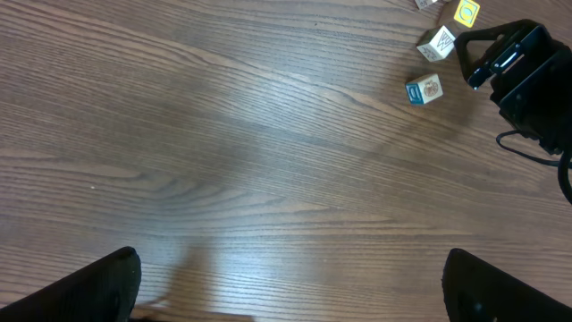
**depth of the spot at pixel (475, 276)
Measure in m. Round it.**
0.08 m

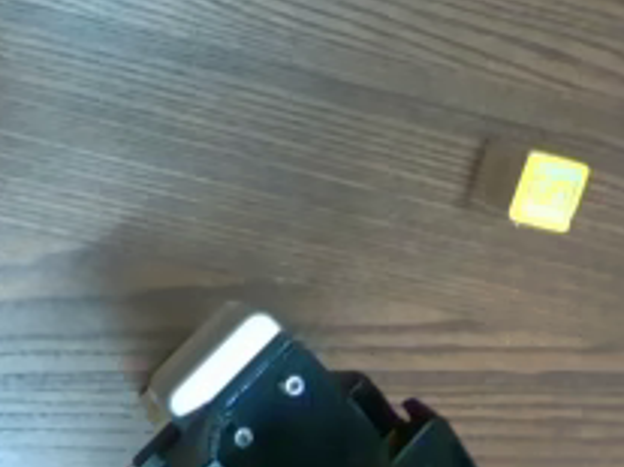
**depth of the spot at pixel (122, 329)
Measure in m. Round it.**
0.41 m

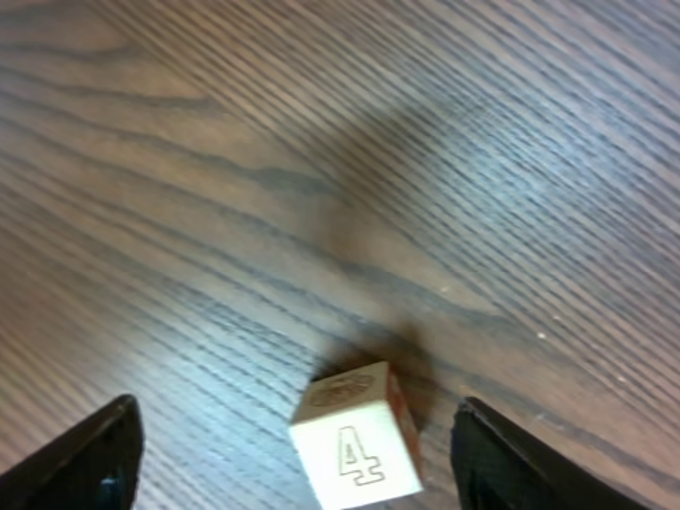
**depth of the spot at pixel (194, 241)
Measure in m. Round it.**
0.16 m

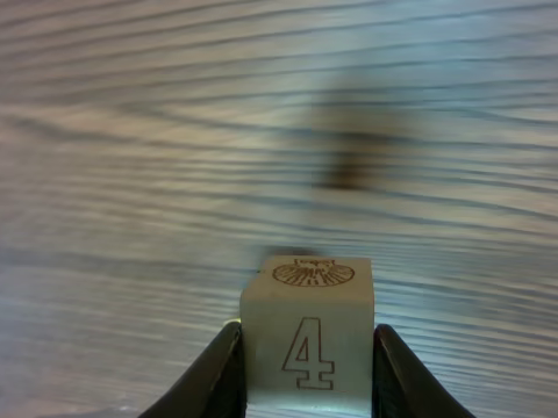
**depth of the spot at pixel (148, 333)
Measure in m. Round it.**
0.20 m

